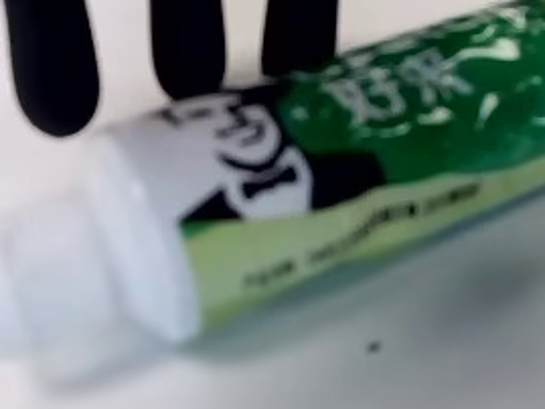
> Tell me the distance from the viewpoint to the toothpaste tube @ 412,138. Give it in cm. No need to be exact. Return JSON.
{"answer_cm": 11}
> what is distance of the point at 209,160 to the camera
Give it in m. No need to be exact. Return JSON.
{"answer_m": 0.10}
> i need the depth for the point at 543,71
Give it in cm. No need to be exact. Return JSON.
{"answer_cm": 12}
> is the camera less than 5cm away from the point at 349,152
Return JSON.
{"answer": false}
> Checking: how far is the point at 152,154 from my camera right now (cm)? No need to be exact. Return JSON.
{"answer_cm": 10}
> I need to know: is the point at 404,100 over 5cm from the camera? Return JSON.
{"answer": true}
